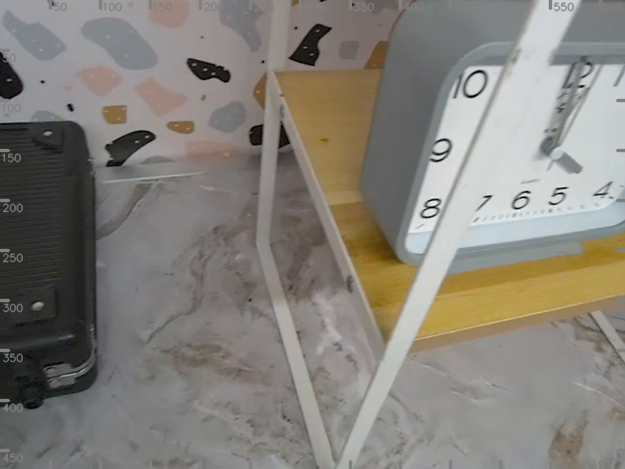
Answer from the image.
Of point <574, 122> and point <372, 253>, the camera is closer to point <574, 122>.
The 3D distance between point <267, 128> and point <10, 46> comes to 22 centimeters.
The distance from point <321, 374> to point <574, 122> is 24 centimeters.
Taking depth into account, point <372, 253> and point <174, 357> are 20 centimeters apart.
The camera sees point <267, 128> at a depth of 36 centimeters.
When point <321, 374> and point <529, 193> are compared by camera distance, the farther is point <321, 374>.
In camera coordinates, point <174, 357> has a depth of 36 centimeters.
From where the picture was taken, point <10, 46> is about 41 centimeters away.
